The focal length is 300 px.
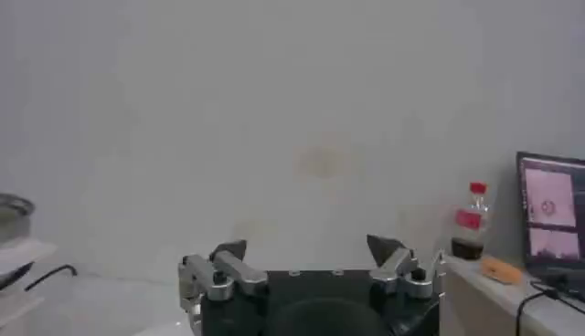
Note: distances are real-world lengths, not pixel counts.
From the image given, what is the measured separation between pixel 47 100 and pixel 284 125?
1.659 feet

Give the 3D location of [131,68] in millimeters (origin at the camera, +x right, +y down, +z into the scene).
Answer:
(-343, -216, 619)

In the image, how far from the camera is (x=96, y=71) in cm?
61.8

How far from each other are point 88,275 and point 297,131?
568 mm

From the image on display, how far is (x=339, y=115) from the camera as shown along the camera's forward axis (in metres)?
0.644

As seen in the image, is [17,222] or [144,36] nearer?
[17,222]

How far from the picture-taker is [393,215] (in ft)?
2.216

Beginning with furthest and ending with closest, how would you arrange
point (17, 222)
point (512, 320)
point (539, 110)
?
point (539, 110), point (512, 320), point (17, 222)

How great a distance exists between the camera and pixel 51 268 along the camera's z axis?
659mm

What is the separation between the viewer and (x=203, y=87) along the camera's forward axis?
627 mm

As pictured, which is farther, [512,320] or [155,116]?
[155,116]

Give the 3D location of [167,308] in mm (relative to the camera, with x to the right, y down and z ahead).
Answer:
(-250, 268, 582)

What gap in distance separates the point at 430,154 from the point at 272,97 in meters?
0.372

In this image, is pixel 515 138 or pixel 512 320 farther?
pixel 515 138

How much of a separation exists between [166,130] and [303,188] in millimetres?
319

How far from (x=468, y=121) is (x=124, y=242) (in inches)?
31.98

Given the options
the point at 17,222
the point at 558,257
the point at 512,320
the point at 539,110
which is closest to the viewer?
the point at 17,222

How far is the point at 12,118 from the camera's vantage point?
626 mm

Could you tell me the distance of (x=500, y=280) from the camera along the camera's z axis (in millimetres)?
517

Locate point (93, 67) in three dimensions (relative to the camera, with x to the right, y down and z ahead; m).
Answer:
(-0.421, -0.220, 0.616)

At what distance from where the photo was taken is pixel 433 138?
2.160 ft

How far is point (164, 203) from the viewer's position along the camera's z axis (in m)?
0.655

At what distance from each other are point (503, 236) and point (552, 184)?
0.496ft
